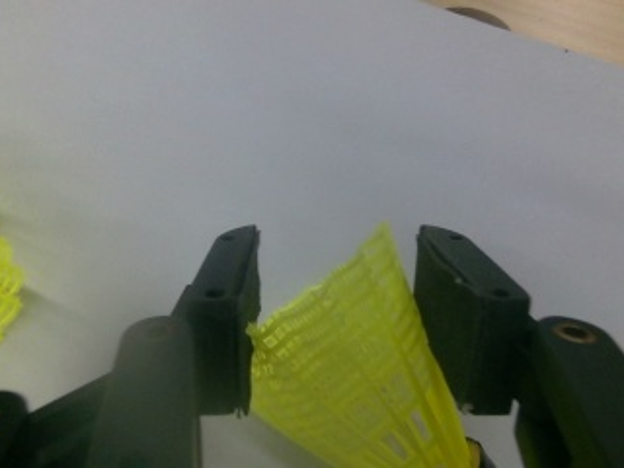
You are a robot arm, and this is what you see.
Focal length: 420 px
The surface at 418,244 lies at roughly 101 millimeters from the camera.
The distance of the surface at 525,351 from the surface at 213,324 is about 53 millimeters.
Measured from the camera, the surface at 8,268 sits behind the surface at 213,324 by 59 millimeters.
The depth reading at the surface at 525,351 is 71 millimeters.
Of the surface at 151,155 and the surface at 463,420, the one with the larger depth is the surface at 151,155.
